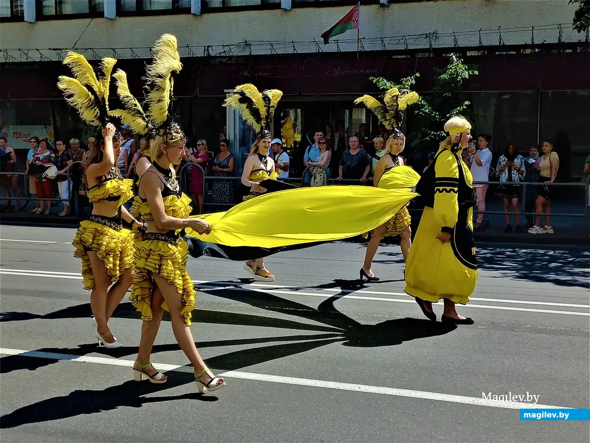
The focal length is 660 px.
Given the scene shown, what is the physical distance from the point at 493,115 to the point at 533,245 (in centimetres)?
804

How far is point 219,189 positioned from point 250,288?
700cm

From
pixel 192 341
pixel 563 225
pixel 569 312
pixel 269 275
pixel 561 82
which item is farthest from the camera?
pixel 561 82

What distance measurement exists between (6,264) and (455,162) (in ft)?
24.1

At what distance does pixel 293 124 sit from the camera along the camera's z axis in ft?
67.4

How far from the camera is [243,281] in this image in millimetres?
8930

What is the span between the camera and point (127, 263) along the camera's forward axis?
6168 millimetres

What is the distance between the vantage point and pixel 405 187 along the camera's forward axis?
290 inches

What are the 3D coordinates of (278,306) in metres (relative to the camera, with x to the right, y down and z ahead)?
(-0.19, 0.98, 7.54)

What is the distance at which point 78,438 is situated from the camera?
421cm

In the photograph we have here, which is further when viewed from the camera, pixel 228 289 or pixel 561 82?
pixel 561 82

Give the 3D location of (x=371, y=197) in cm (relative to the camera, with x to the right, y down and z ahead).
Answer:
(79, -25, 675)

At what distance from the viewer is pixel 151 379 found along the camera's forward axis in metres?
5.10

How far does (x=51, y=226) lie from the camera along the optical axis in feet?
50.3

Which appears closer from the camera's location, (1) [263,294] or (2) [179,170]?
(1) [263,294]

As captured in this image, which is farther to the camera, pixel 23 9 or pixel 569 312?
pixel 23 9

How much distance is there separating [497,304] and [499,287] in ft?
3.48

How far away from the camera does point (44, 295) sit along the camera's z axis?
813cm

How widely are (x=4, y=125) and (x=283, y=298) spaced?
782 inches

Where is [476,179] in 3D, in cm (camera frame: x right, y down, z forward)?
(384, -88, 1387)

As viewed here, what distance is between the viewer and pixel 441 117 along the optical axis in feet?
48.8

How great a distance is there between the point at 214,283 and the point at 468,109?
9.78 meters

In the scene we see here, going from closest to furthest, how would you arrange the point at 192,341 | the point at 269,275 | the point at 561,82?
the point at 192,341
the point at 269,275
the point at 561,82
